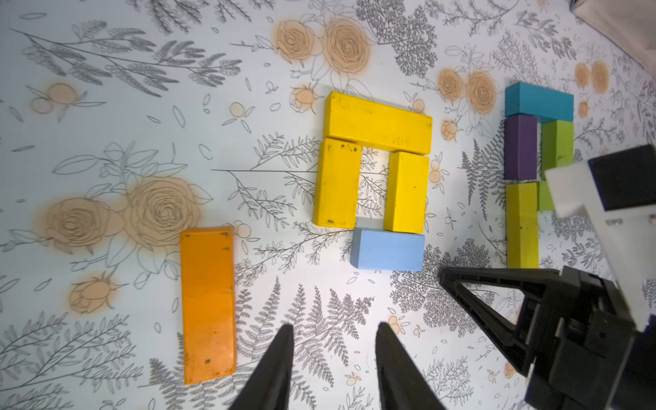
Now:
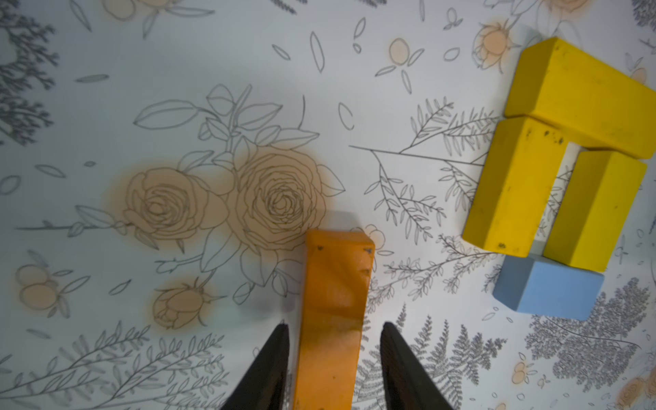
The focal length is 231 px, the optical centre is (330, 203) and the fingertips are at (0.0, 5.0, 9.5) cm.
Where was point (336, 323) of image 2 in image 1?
[209, 290]
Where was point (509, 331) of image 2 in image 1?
[374, 291]
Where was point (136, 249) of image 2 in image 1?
[55, 256]
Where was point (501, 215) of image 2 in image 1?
[324, 201]
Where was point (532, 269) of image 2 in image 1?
[361, 236]
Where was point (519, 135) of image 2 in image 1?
[324, 149]
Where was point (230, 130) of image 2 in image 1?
[122, 169]
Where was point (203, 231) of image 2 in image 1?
[107, 237]
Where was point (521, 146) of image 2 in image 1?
[326, 155]
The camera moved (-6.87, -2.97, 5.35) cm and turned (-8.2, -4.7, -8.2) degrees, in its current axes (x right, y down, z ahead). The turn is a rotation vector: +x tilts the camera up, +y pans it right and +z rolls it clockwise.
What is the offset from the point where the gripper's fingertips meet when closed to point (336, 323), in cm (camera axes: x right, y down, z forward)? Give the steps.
In image 1: (209, 290)
Lens distortion: small
Without the rotation = (209, 290) rotated by (8.2, 4.7, 8.2) degrees = (228, 236)
Parallax in x = 228 - 336 = -108 px
Pixels from centre = 228 - 330 = -102 px
Depth = (focal length * move right - pixels from centre * move ahead) / parallax = (231 * (-6.87) - (-102) * 5.35) / (-108) = (-1586.97 - (-545.7)) / (-108) = -1041.27 / (-108) = 9.6 cm
Right of the camera ~ 0.2 cm
Down from the camera ~ 4.7 cm
Offset = (right, down, depth) - fingertips = (0.2, 4.7, 9.6) - (0.0, 5.0, 9.5) = (0.2, -0.3, 0.1) cm
Between the fingers? yes
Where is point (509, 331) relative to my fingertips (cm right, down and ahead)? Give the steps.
In image 1: (374, 291)
Lens distortion: small
Without the rotation = (374, 291) rotated by (8.2, 4.7, 8.2) degrees = (381, 263)
Parallax in x = 381 - 509 = -128 px
Pixels from centre = 381 - 330 = 51 px
Depth = (focal length * move right - pixels from centre * move ahead) / parallax = (231 * (-6.87) - 51 * 5.35) / (-128) = (-1586.97 - 272.85) / (-128) = -1859.82 / (-128) = 14.5 cm
Right of the camera ~ 11.2 cm
Down from the camera ~ 7.6 cm
Offset = (right, down, depth) - fingertips = (11.2, 7.6, 14.5) - (0.0, 5.0, 9.5) = (11.2, 2.6, 5.0) cm
Between the fingers? no
